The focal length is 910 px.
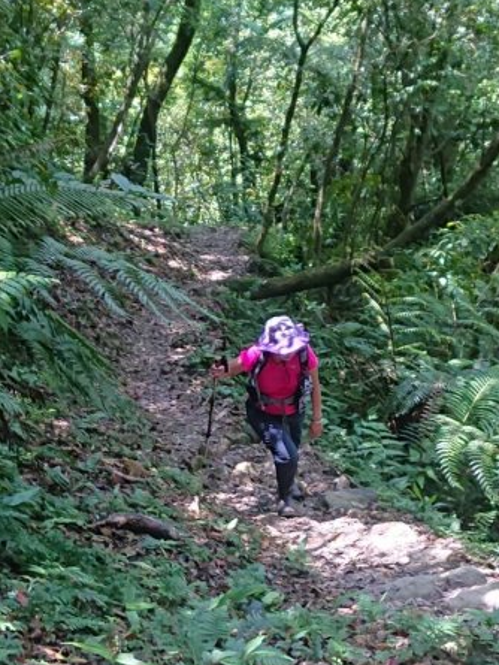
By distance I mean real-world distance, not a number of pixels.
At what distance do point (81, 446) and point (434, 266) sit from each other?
6421 mm

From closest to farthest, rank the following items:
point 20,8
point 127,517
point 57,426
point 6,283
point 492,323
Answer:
point 6,283 → point 127,517 → point 57,426 → point 20,8 → point 492,323

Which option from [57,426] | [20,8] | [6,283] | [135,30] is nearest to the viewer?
[6,283]

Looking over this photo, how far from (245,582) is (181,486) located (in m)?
1.78

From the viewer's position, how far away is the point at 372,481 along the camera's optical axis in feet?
26.7

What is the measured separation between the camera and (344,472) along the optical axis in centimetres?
839

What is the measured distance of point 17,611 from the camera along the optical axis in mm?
4006

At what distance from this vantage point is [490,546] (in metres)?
6.85

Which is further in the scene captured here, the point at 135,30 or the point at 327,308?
the point at 135,30

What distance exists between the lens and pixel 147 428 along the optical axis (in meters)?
8.23

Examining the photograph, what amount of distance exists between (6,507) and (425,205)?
1216cm

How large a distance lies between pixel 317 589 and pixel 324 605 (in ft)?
0.88

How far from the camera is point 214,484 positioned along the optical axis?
296 inches

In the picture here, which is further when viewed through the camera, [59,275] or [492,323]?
[492,323]

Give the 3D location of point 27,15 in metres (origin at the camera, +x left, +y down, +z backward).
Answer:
(2.48, -3.53, -10.08)

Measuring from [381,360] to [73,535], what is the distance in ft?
18.3

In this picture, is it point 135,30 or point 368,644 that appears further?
point 135,30

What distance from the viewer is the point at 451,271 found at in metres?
11.5

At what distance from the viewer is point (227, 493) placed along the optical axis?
24.3ft

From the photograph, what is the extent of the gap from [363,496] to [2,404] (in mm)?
4332

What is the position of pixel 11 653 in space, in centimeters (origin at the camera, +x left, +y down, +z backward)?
(93, 125, -357)

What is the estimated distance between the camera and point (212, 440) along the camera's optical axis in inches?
336

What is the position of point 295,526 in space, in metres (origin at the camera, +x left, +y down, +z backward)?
(-0.34, 1.46, -6.90)
